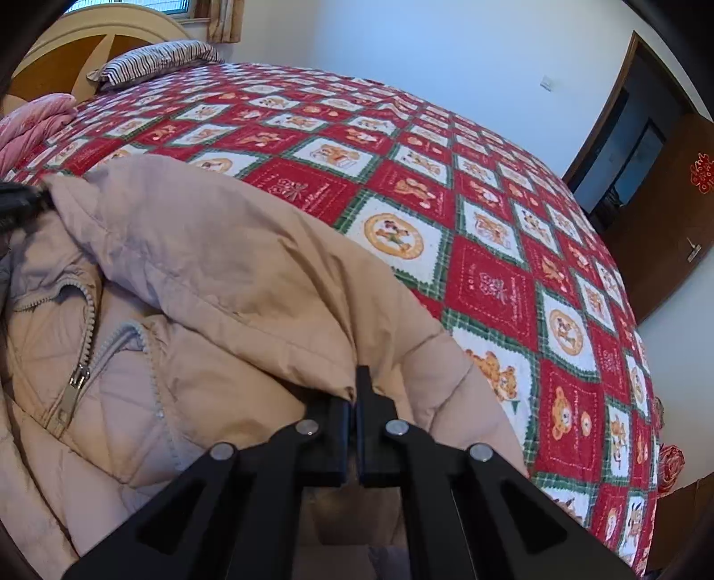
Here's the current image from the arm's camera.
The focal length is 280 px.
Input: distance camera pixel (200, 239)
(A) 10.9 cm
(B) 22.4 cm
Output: (A)
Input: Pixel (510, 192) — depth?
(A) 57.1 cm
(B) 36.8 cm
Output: (B)
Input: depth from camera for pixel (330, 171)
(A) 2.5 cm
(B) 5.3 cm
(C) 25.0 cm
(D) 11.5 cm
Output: (C)
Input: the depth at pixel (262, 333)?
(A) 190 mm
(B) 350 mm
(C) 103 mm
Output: (C)
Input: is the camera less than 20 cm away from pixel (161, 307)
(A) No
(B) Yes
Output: (B)
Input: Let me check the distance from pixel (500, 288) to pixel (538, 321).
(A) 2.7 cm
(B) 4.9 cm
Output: (B)
